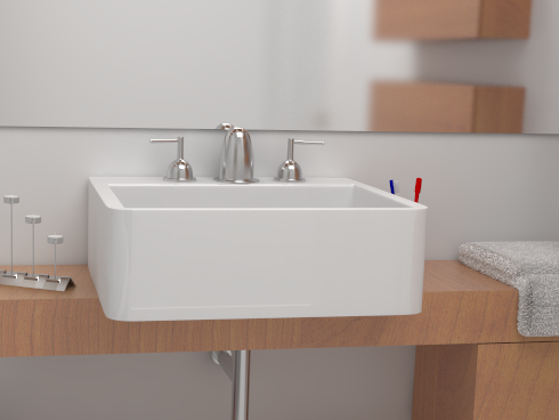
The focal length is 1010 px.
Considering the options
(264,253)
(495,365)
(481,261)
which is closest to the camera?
(264,253)

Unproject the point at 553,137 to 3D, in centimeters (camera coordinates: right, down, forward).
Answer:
(72, -19, 271)

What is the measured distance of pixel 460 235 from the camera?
2.69 m

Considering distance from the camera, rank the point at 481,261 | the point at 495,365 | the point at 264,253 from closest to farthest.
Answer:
the point at 264,253 < the point at 495,365 < the point at 481,261

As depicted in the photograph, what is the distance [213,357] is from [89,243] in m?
0.45

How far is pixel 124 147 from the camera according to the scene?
2.43 m

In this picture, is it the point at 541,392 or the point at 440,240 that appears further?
the point at 440,240

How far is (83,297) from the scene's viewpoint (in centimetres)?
210

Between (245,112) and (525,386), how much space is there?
0.93 m

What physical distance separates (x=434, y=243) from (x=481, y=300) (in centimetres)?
37

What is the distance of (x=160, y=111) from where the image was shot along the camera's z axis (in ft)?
7.97

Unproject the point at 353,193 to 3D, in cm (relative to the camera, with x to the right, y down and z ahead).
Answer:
(18, -4, 245)

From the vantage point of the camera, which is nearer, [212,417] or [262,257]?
[262,257]

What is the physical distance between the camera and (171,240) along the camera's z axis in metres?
1.93

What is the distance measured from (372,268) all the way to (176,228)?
0.41 m

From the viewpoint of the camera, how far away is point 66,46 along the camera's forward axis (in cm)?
235

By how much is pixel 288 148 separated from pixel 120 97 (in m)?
0.42

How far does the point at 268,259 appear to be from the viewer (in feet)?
6.52

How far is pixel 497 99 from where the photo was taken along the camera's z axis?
2650mm

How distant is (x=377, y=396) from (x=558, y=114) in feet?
2.88

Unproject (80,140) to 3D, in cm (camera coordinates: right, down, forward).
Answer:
(-48, -17, 240)

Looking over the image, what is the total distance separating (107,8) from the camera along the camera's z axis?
236cm
